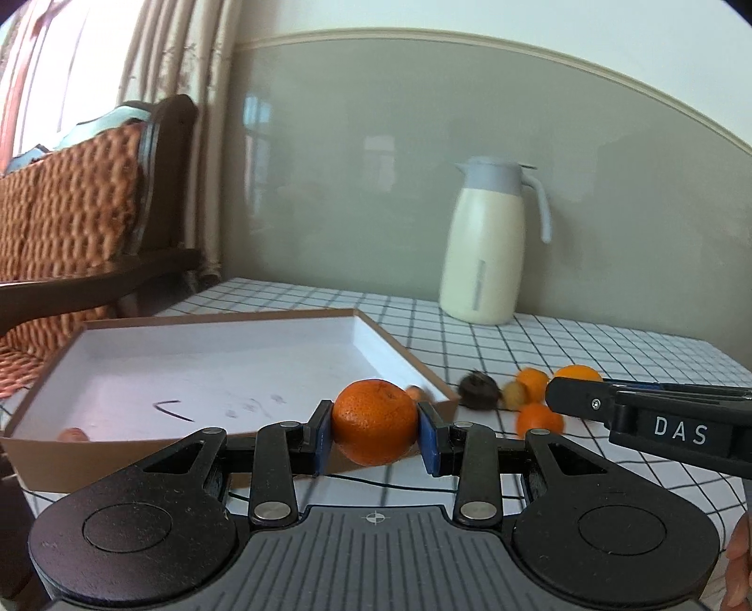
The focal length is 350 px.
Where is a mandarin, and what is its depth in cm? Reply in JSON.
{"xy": [375, 421], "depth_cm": 12.3}
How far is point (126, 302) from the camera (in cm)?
51.5
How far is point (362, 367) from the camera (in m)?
0.38
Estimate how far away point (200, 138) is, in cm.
60.8
